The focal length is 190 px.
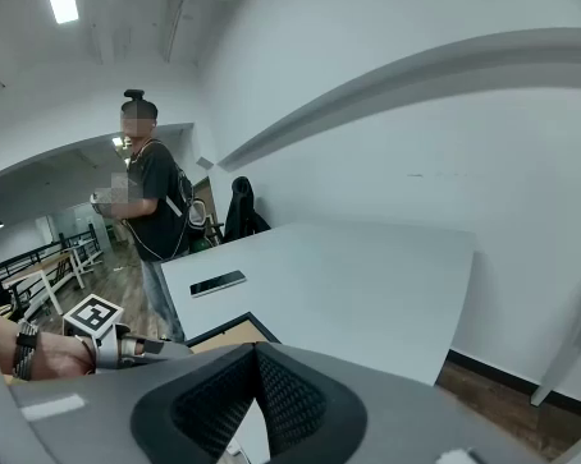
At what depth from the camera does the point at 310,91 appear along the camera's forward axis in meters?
1.016

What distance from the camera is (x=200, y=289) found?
0.486 m

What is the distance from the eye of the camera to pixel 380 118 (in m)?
0.911

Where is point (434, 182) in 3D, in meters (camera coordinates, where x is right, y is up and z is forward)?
(0.665, 0.236, 0.800)

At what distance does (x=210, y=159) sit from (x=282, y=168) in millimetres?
1337

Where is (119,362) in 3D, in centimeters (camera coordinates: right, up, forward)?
(-21.6, -16.7, 15.6)

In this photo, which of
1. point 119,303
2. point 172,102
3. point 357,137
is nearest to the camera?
point 357,137

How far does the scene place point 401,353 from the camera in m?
0.242

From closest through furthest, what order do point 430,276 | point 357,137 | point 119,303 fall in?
point 430,276 → point 357,137 → point 119,303

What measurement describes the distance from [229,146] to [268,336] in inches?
84.60

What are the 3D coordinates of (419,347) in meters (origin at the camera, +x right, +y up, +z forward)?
(0.204, -0.170, 0.245)

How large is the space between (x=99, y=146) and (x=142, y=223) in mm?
5158

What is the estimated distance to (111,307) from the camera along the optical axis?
0.658 feet

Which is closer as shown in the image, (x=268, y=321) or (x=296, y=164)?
(x=268, y=321)

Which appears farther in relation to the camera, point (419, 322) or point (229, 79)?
point (229, 79)

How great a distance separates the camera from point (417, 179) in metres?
0.860

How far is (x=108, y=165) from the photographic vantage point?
3.859 m

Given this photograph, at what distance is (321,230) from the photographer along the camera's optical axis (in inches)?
38.31

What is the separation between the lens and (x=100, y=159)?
3.685 meters

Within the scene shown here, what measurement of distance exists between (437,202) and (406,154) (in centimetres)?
27.0

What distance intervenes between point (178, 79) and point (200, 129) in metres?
0.823

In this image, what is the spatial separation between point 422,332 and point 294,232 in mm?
806

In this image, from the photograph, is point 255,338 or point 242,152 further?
point 242,152
